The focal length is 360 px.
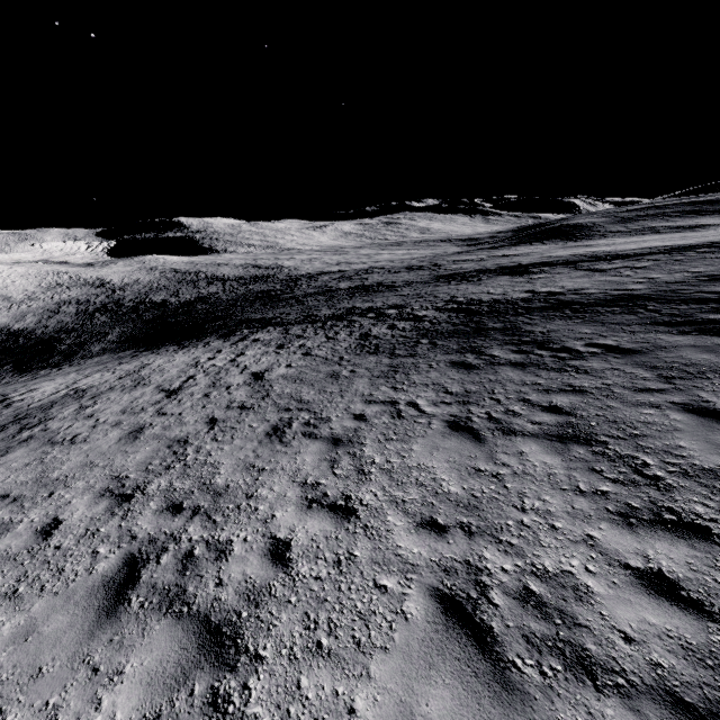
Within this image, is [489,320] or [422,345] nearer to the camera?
[422,345]

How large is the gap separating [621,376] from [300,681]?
8569mm

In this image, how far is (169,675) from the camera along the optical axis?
3299mm

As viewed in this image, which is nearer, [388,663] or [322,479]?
[388,663]

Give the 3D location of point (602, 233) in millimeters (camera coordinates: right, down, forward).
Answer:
(42384, -22126, 62938)

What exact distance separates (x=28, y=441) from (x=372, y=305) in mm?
22144

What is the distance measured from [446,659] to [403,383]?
7.53 metres

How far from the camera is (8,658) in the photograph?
366 cm

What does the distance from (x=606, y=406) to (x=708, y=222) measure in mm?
78498

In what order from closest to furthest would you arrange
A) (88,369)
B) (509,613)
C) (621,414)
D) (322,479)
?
(509,613) < (322,479) < (621,414) < (88,369)

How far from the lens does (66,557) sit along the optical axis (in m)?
5.07

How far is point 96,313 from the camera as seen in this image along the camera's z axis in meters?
68.9

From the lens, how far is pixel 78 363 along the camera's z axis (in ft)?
130

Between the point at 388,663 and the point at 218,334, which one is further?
the point at 218,334

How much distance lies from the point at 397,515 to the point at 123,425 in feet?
29.9

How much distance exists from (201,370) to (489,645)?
1583 centimetres

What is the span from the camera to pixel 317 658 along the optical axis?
328cm

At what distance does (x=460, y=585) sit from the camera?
3822mm

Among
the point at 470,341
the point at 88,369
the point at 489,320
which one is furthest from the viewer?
the point at 88,369

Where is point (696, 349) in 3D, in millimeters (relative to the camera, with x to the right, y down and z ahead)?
(8219, -261, 8781)

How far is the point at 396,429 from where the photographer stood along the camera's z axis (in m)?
7.60

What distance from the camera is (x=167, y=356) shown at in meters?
24.7

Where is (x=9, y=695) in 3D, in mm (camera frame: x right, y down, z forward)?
(-3205, 3072, 3293)
